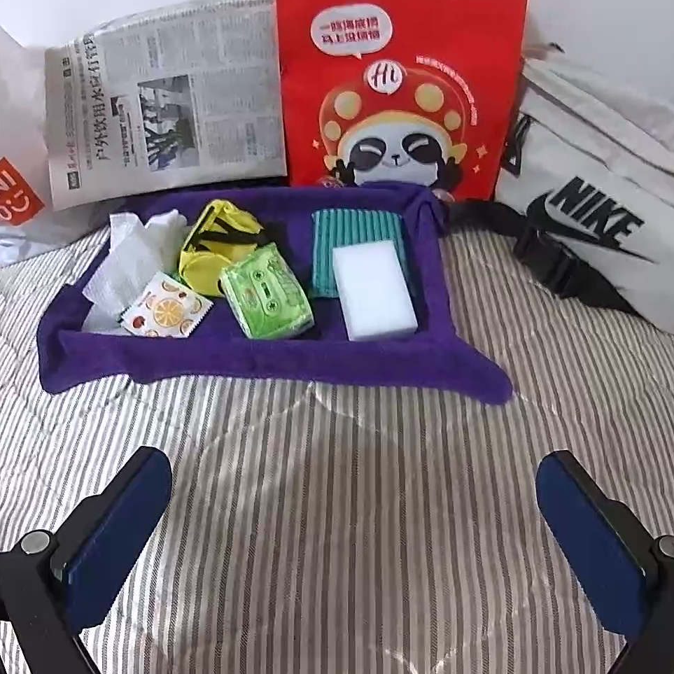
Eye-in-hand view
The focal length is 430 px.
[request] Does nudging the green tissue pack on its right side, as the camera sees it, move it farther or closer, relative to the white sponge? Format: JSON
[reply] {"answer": "farther"}
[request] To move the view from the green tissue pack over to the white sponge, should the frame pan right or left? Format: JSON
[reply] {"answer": "right"}
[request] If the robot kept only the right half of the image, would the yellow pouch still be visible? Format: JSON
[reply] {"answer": "no"}
